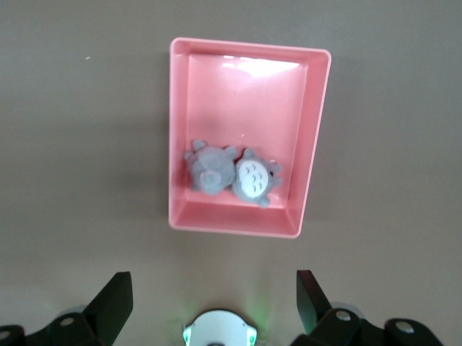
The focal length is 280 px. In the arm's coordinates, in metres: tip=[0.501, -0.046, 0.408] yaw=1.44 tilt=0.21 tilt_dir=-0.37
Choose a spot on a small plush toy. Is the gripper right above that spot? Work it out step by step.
Small plush toy: pixel (211, 163)
Spot straight below the gripper: (235, 139)
Offset right in the image: about -0.040 m
Offset up in the image: about -0.032 m
Image right, in the arm's axes = (cos(yaw), sin(yaw)) = (cos(1.44), sin(1.44)) = (0.130, 0.991)
Image up, in the arm's axes = (-sin(yaw), cos(yaw)) = (-0.991, 0.130)
Move = offset right * image right + offset up * image up = -0.040 * (0.130, 0.991) + (-0.032) * (-0.991, 0.130) = (0.027, -0.044) m
New position = tip + move = (0.501, -0.046) + (0.027, -0.044) = (0.528, -0.090) m
Length of the move = sqrt(0.027^2 + (-0.044)^2) = 0.052 m
Lined up (within 0.02 m)? 0.052 >= 0.02, so no
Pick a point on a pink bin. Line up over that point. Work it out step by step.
Pink bin: pixel (242, 95)
Spot straight below the gripper: (235, 139)
Offset right in the image: about 0.016 m
Offset up in the image: about 0.084 m
Image right, in the arm's axes = (cos(yaw), sin(yaw)) = (cos(1.44), sin(1.44)) = (0.130, 0.991)
Image up, in the arm's axes = (-sin(yaw), cos(yaw)) = (-0.991, 0.130)
Move = offset right * image right + offset up * image up = 0.016 * (0.130, 0.991) + 0.084 * (-0.991, 0.130) = (-0.081, 0.027) m
New position = tip + move = (0.501, -0.046) + (-0.081, 0.027) = (0.420, -0.019) m
Length of the move = sqrt((-0.081)^2 + 0.027^2) = 0.085 m
Already lined up (within 0.02 m)? 0.085 >= 0.02, so no
